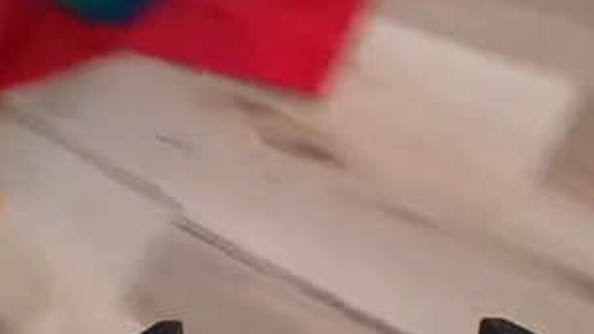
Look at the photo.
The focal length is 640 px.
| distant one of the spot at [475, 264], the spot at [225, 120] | the spot at [225, 120] |
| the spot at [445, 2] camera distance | 215 mm |
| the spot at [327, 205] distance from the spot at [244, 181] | 31 mm |
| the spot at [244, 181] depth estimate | 217 mm |
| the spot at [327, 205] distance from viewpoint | 203 mm |
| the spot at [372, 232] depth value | 194 mm |
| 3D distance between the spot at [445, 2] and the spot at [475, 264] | 88 mm |
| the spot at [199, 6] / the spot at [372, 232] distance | 118 mm |
